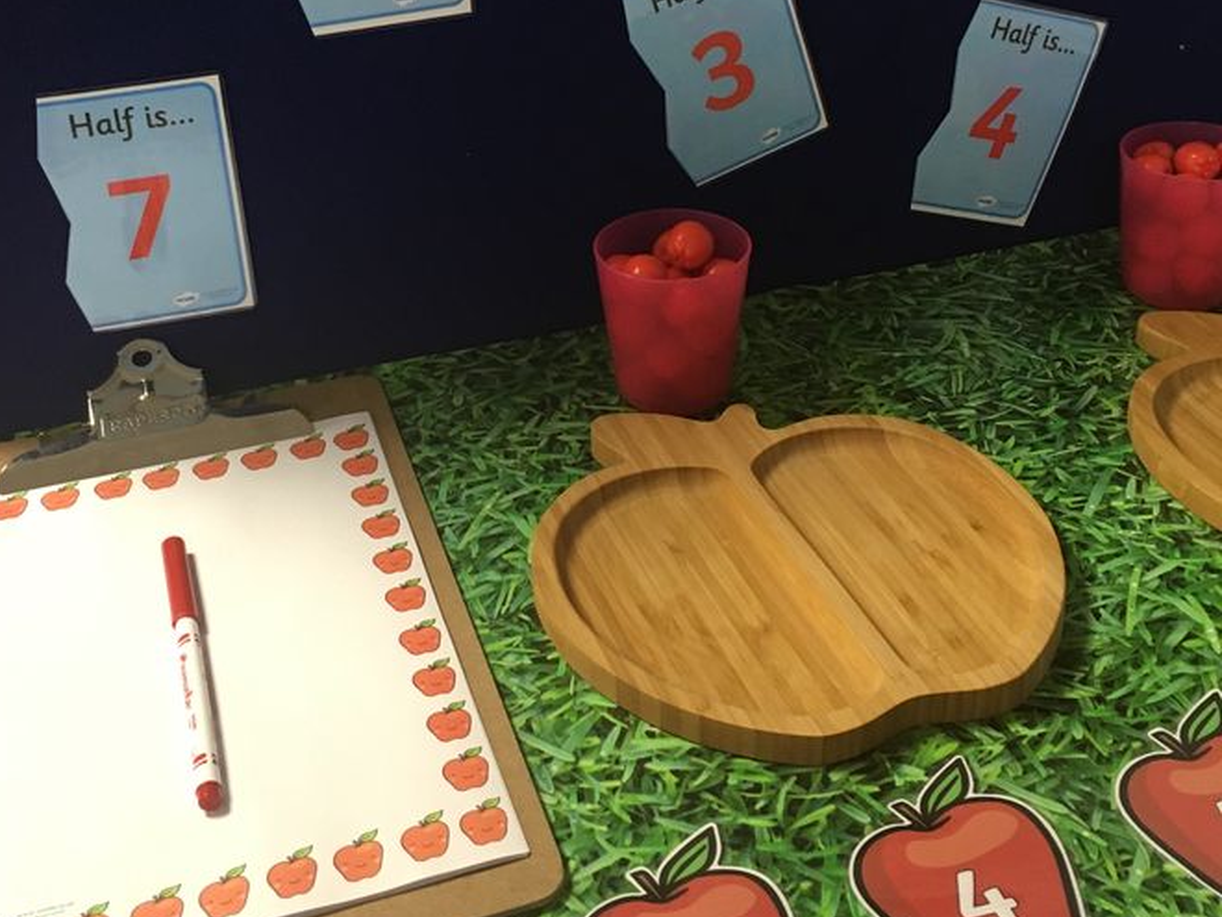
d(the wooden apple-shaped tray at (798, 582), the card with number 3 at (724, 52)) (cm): 30
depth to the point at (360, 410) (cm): 125
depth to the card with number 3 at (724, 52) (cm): 127
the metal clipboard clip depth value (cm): 122
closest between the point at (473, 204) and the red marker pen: red marker pen
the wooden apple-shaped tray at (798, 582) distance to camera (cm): 112
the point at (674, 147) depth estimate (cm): 129
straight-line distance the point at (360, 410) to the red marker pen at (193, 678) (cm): 22
